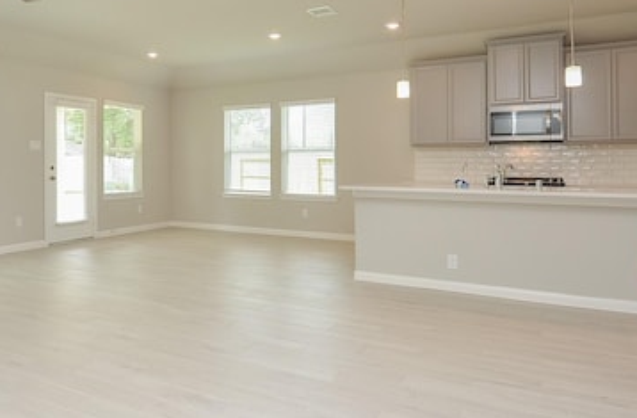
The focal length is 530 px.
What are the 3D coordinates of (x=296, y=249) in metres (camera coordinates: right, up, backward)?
(-0.35, -0.56, -7.49)

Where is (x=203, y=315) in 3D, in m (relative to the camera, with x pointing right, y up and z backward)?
(-0.92, -0.84, -4.13)

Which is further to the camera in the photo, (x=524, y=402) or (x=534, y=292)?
(x=534, y=292)

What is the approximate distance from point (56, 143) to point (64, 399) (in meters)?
5.60

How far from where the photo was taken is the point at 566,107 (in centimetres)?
681

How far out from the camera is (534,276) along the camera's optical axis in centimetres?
498

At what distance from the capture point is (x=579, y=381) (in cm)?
323

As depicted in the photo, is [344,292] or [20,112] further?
[20,112]

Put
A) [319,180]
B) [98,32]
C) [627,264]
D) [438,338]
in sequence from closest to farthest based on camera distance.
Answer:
[438,338], [627,264], [98,32], [319,180]

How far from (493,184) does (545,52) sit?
64.7 inches

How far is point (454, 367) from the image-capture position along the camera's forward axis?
3339 millimetres

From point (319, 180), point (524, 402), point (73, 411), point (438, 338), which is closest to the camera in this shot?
point (73, 411)

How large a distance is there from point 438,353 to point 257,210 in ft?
19.2

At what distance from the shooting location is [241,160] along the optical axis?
921 centimetres

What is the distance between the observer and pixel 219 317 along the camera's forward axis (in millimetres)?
4107

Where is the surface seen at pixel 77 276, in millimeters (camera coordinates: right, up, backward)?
(-2526, -713, -5269)

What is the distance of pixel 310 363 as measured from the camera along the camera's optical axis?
10.7 feet

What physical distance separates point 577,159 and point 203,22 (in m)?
4.83

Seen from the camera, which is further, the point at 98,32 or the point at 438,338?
the point at 98,32

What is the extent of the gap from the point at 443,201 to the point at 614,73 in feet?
9.67

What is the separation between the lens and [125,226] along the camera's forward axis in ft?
28.1

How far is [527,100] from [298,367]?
501 centimetres

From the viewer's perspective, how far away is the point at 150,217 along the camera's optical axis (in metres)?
9.18
